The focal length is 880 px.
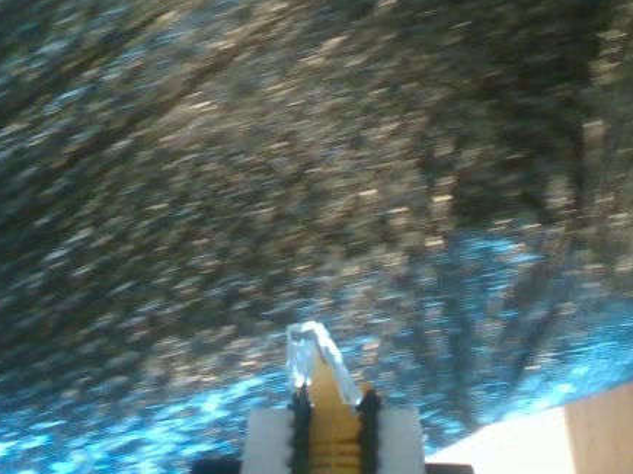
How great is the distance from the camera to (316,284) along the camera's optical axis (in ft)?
0.875

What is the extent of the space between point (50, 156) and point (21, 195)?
0.014 meters

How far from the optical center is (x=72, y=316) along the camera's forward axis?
0.850 feet

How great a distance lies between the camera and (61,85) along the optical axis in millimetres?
249

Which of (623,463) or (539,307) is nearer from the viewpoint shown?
(539,307)

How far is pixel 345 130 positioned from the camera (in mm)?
263

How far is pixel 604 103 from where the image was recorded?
274 millimetres

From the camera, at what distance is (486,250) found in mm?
273

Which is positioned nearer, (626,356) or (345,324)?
(345,324)

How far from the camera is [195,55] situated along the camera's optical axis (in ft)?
0.834

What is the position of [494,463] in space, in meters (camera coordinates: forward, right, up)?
(0.342, 0.069, -0.088)

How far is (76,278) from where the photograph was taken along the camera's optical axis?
0.846ft

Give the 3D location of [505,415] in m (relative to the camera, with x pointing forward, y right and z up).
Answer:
(0.297, 0.064, -0.060)

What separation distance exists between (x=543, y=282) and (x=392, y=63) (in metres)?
0.084

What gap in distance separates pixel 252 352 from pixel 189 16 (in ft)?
0.328

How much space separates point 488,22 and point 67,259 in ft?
0.466

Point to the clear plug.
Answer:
[310, 351]

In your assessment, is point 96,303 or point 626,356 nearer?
point 96,303
